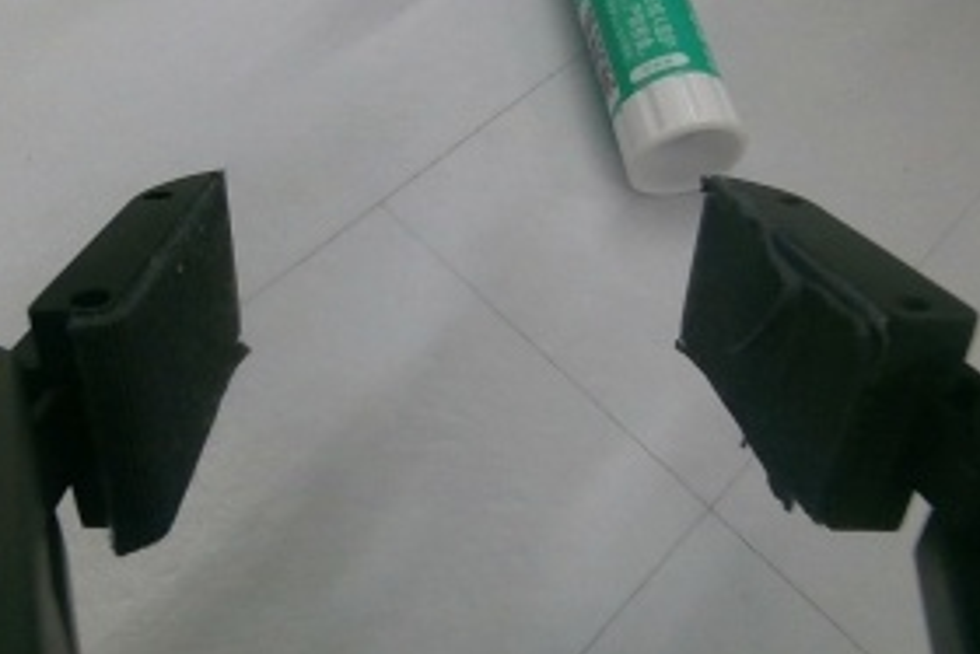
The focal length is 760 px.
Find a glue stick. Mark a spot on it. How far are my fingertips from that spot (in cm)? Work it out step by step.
Where the fingertips would meet: at (446, 268), depth ≈ 10.8 cm
Glue stick: at (635, 29), depth ≈ 16.7 cm
Ahead = object depth − fingertip depth = 16.7 − 10.8 = 5.9 cm
Right of the fingertips ≈ 4.4 cm
Down from the fingertips ≈ -5.5 cm
Straight-line distance = √(ahead² + right² + down²) = √(5.9² + 4.4² + (-5.5)²) = 9.2 cm
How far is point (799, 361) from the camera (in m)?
0.088
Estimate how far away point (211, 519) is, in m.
0.139
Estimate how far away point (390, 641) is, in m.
0.130
